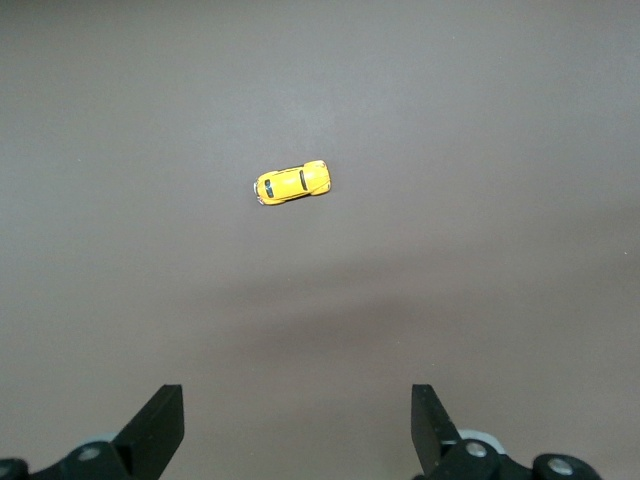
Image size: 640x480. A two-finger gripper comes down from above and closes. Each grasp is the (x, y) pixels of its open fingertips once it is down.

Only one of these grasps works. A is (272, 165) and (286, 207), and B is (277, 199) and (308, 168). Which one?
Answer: A

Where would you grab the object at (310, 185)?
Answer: [[287, 161], [298, 204]]

